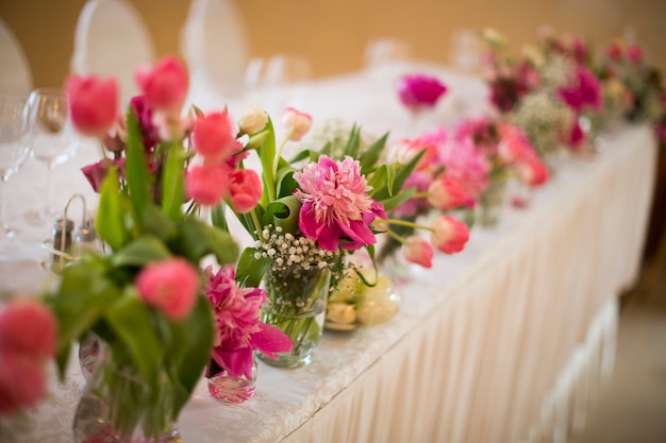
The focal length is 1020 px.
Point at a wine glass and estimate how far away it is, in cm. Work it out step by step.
Position in the image: (49, 139)
Endpoints: (46, 222), (51, 88)
Span in the image = √((51 - 46)² + (222 - 88)²) = 134 px
True span ≈ 20.3 cm
Depth = focal length × true span / span in the image = 1020 × 20.3 / 134 = 154.5 cm
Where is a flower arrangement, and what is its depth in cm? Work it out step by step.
Position in the image: (144, 255)
Endpoints: (140, 430), (147, 70)
Span in the image = √((147 - 140)² + (430 - 70)²) = 360 px
True span ≈ 34.8 cm
Depth = focal length × true span / span in the image = 1020 × 34.8 / 360 = 98.6 cm
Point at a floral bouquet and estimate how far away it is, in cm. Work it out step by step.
Position in the image: (307, 221)
Endpoints: (282, 363), (310, 117)
Span in the image = √((310 - 282)² + (363 - 117)²) = 248 px
True span ≈ 29.7 cm
Depth = focal length × true span / span in the image = 1020 × 29.7 / 248 = 122.2 cm
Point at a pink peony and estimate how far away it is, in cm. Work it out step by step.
Position in the image: (239, 324)
Endpoints: (220, 268), (251, 371)
Span in the image = √((251 - 220)² + (371 - 268)²) = 108 px
True span ≈ 11.8 cm
Depth = focal length × true span / span in the image = 1020 × 11.8 / 108 = 111.4 cm
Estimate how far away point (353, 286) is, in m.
1.395
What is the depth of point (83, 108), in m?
0.906
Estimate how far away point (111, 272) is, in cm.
97.1
